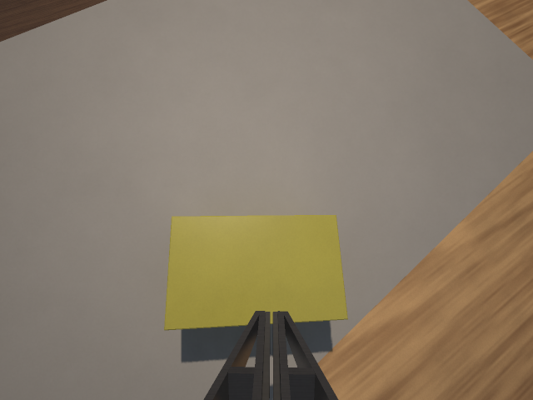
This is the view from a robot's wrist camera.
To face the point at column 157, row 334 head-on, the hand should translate 0.070 m left and 0.053 m down.
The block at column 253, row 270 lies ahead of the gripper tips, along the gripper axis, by 0.043 m.
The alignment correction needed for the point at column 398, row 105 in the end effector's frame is 0.112 m right and 0.096 m up.
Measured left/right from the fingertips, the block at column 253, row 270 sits 0.010 m left.
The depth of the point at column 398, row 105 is 0.235 m.
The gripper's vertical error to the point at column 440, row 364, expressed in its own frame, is 0.083 m down.
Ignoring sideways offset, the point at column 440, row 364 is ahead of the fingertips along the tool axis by 0.068 m.
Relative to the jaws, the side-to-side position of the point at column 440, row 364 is 0.114 m right.
